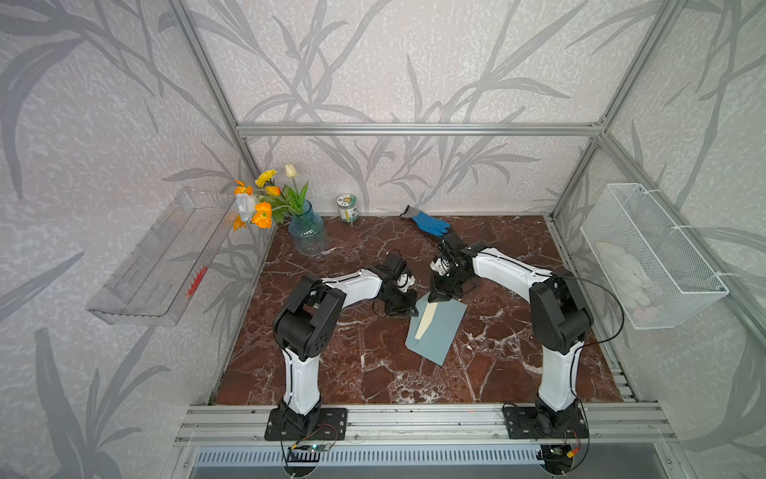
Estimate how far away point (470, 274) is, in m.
0.708
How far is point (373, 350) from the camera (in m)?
0.876
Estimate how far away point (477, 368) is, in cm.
84.6
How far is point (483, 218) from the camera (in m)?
1.231
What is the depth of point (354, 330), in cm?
91.8
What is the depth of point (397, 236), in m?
1.165
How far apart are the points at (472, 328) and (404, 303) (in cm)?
24.5
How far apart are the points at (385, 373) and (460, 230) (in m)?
0.612
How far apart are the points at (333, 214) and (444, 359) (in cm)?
72.2
